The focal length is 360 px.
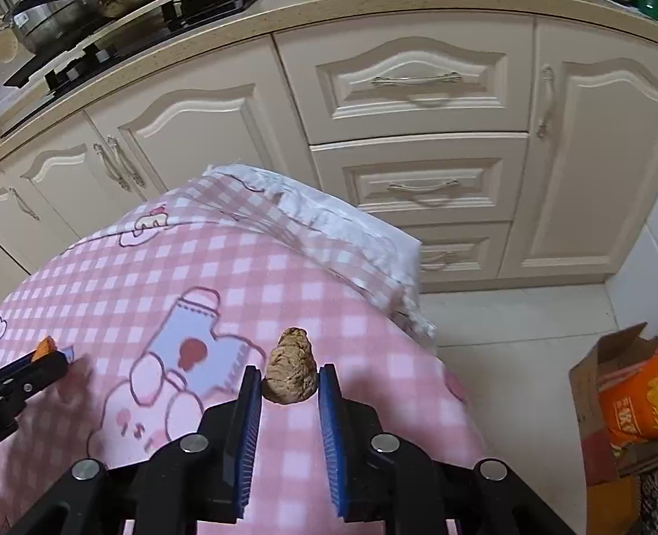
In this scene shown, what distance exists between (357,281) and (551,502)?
797 mm

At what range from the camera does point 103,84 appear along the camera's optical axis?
490 mm

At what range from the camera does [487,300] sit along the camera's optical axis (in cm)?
94.5

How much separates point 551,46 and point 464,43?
6.00 inches

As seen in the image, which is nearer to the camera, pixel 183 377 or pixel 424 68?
pixel 183 377

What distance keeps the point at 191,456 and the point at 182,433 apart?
117mm

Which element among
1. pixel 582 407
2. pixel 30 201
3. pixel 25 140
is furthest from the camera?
pixel 30 201

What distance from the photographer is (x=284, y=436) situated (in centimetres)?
15.6

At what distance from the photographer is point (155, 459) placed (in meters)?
0.065

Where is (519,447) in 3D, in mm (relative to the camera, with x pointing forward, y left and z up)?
(695, -474, -419)

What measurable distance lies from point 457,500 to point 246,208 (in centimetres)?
29.8

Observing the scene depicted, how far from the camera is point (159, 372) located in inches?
7.52

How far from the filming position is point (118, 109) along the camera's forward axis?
0.542 metres

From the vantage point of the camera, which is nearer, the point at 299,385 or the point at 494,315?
the point at 299,385

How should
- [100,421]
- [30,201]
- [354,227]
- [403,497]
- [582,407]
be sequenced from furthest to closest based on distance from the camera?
1. [30,201]
2. [582,407]
3. [354,227]
4. [100,421]
5. [403,497]

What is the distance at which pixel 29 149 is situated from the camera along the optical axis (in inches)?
23.29

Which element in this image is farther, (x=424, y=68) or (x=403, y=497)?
(x=424, y=68)

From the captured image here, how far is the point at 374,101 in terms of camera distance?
53.8 centimetres

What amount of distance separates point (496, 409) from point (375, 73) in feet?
2.547

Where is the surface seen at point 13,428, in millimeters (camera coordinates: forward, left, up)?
(111, 155, -79)

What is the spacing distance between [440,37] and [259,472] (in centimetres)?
56.2

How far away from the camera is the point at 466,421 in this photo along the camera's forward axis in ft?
0.485

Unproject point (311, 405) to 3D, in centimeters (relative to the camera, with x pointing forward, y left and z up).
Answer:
(16.4, 0.8, -6.6)
